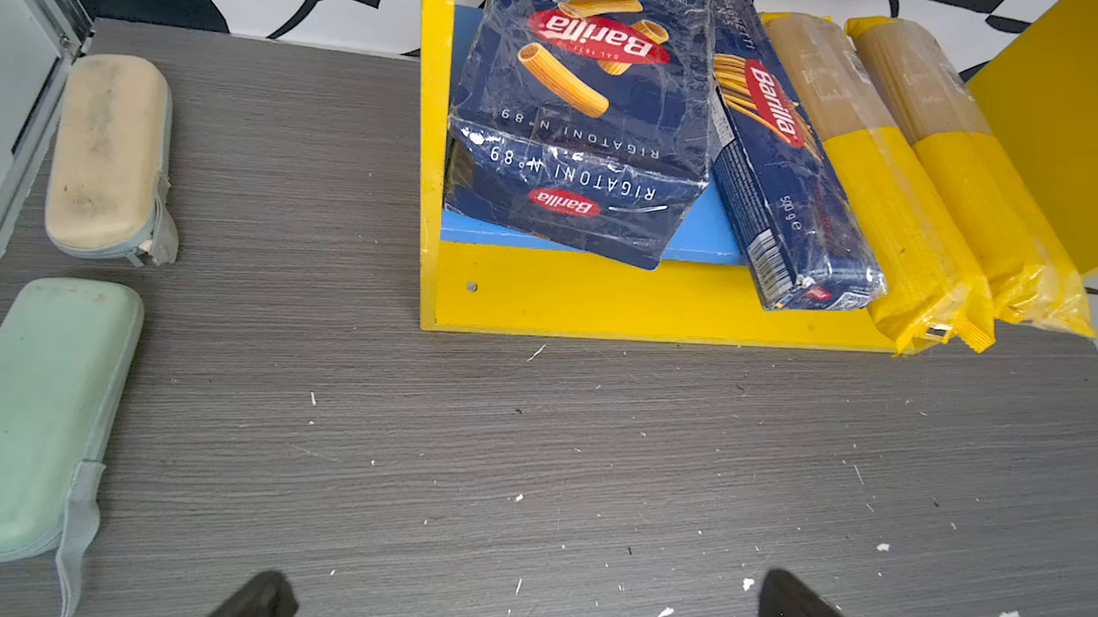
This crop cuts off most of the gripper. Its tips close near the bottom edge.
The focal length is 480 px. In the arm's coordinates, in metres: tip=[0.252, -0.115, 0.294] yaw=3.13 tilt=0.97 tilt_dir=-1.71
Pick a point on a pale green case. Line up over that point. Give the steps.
Pale green case: at (2, 501)
Going straight down, the gripper lands at: (442, 603)
Error right in the picture: about -0.261 m
Error up in the picture: about 0.051 m
Picture right, in the arm's axes = (cos(yaw), sin(yaw)) = (cos(3.13), sin(3.13)) = (-1.000, 0.012)
Picture up, in the arm's axes = (-sin(yaw), cos(yaw)) = (-0.012, -1.000)
Move = error right * picture right + error up * picture up = -0.261 * (-1.000, 0.012) + 0.051 * (-0.012, -1.000) = (0.260, -0.054) m
New position = tip + move = (0.252, -0.115) + (0.260, -0.054) = (0.512, -0.169) m
Length of the move = sqrt(0.260^2 + (-0.054)^2) = 0.266 m
Lined up already (within 0.02 m)? 0.266 >= 0.02, so no
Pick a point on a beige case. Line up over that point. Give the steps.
Beige case: at (107, 183)
Going straight down, the gripper lands at: (442, 603)
Error right in the picture: about -0.276 m
Error up in the picture: about 0.269 m
Picture right, in the arm's axes = (cos(yaw), sin(yaw)) = (cos(3.13), sin(3.13)) = (-1.000, 0.012)
Picture up, in the arm's axes = (-sin(yaw), cos(yaw)) = (-0.012, -1.000)
Move = error right * picture right + error up * picture up = -0.276 * (-1.000, 0.012) + 0.269 * (-0.012, -1.000) = (0.273, -0.272) m
New position = tip + move = (0.252, -0.115) + (0.273, -0.272) = (0.525, -0.387) m
Length of the move = sqrt(0.273^2 + (-0.272)^2) = 0.385 m
Lined up already (within 0.02 m)? 0.385 >= 0.02, so no
